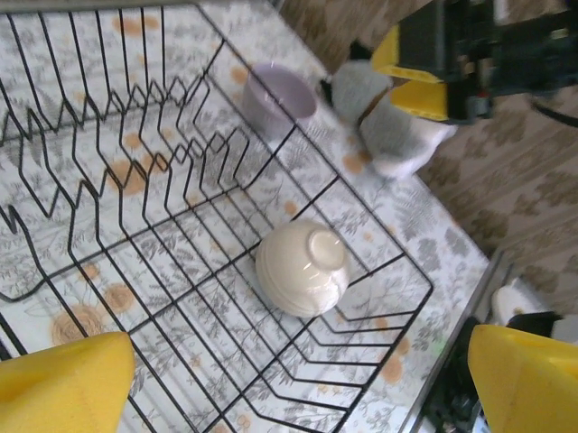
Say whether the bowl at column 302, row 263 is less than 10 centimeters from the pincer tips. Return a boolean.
false

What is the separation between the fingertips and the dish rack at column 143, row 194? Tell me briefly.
36.3 centimeters from the fingertips.

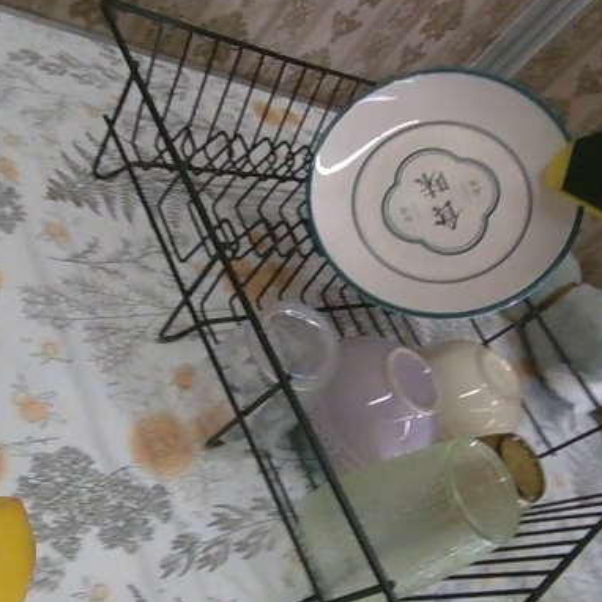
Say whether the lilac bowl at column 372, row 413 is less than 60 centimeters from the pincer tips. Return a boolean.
true

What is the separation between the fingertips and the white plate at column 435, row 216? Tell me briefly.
38.8 centimeters from the fingertips.

